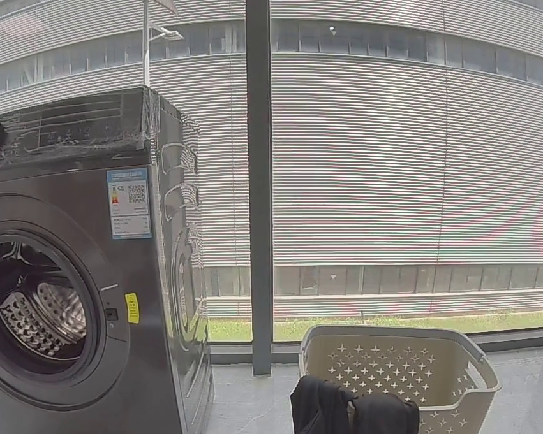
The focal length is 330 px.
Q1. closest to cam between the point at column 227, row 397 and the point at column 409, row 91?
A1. The point at column 227, row 397.

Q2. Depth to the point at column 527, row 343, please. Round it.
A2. Around 47 inches.

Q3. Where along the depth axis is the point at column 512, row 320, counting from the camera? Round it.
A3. Around 50 inches.

